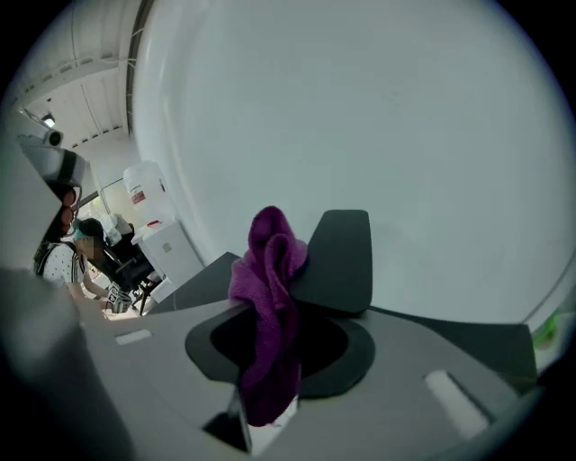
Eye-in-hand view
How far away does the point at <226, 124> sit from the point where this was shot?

From the lens, the point at <226, 124> is about 19cm away.

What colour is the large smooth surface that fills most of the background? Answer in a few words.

White or pale grey

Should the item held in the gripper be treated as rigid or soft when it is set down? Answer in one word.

Soft

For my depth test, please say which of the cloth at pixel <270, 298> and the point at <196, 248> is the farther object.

Of the cloth at pixel <270, 298> and the point at <196, 248>, the more remote from the camera is the point at <196, 248>.

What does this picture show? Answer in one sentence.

A wide-angle view from a gripper shows a crumpled purple cloth held in its dark jaws in front of a plain pale surface, with a person and some equipment in the background at the left.

